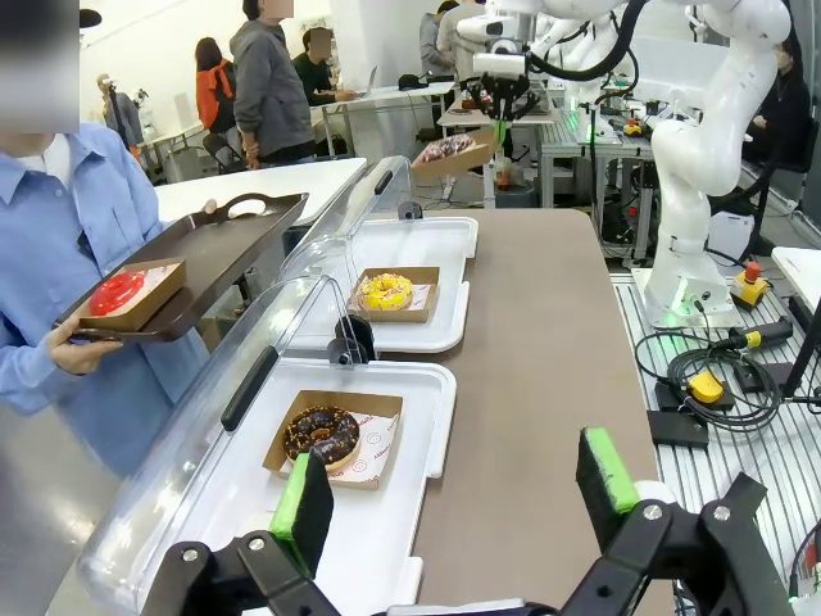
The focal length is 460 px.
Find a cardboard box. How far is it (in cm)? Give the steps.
Position in the image: (420, 276)
Endpoints: (352, 295), (436, 295)
Span in the image = 436 - 352 = 84 px
Actual span ~ 14.4 cm
Depth = focal length * actual span / span in the image = 460 * 14.4 / 84 = 78.9 cm
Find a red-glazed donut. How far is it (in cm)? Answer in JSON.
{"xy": [121, 288], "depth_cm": 51.0}
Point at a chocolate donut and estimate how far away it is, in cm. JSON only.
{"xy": [326, 429], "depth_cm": 54.3}
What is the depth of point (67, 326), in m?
0.477
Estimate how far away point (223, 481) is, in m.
0.517
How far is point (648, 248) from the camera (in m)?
2.468
